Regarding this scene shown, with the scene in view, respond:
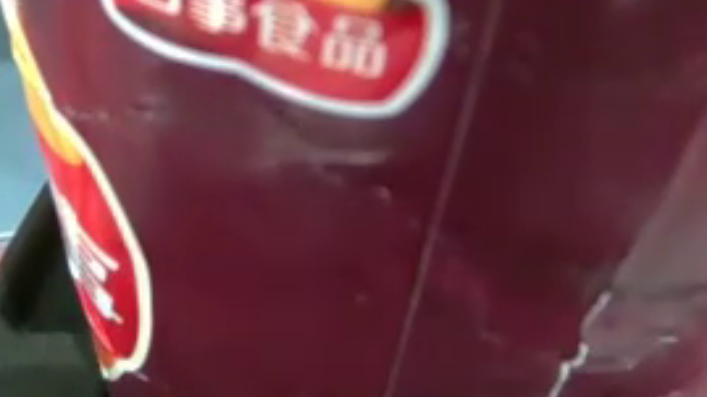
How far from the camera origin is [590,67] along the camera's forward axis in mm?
43

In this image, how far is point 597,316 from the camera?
0.188 ft

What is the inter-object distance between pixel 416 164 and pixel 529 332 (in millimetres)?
16

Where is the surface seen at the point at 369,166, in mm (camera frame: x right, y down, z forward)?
(1, -2, 49)

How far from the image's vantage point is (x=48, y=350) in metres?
0.082

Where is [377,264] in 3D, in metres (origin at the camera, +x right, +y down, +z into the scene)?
(0.001, 0.004, 0.054)

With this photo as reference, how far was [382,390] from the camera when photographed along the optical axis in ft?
0.204

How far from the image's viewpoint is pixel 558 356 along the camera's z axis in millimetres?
60

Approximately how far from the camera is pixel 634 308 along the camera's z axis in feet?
0.188

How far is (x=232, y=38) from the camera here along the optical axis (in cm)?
4.5

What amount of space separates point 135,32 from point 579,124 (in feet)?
0.080

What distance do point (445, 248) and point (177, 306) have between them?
0.020 m

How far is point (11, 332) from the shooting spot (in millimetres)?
83

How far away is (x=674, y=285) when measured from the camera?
56 mm

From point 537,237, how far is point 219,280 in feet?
0.068

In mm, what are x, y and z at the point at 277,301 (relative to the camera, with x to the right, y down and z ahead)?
(-5, 7, 58)

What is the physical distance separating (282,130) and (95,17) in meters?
0.012
